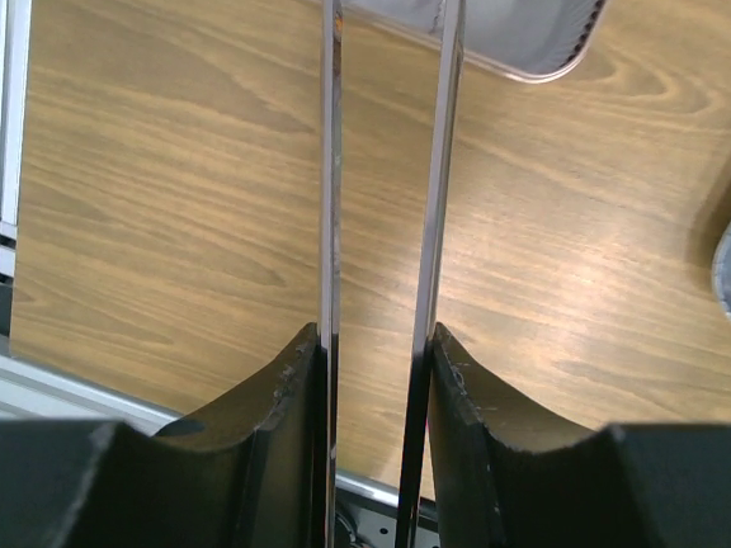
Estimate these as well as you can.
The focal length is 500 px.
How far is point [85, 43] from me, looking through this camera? 27.6 cm.
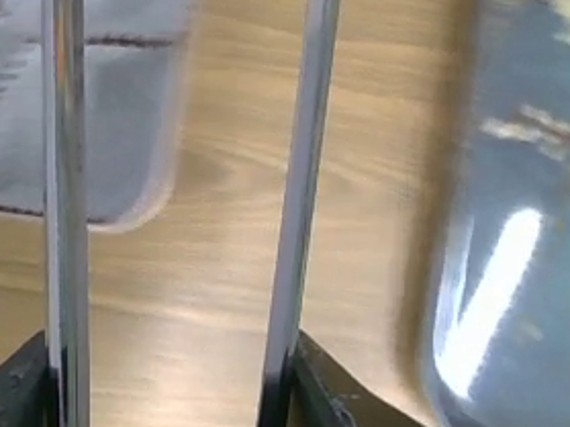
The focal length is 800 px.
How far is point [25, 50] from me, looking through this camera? 26.6 cm.
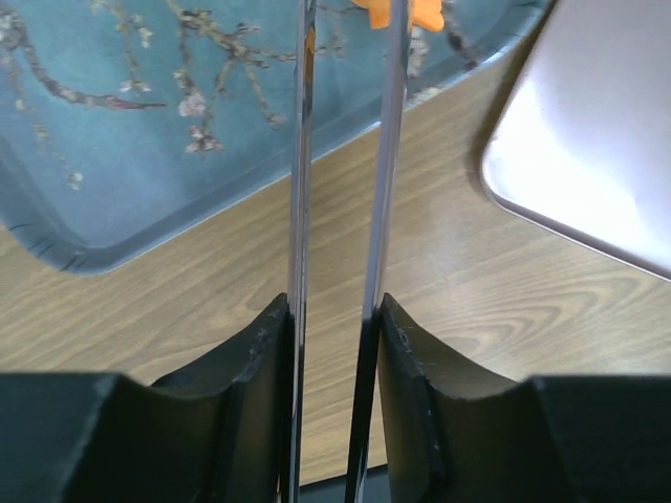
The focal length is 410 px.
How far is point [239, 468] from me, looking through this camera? 6.7 cm.
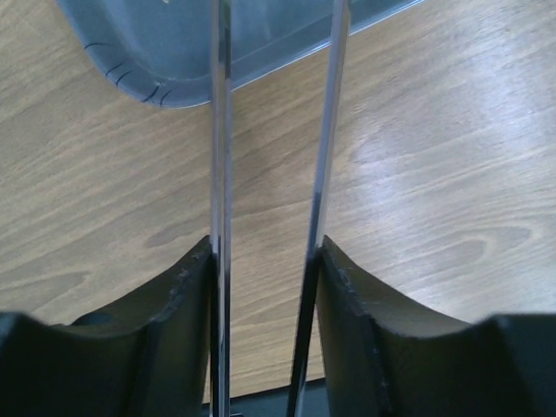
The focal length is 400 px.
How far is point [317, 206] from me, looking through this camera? 22.4 cm.
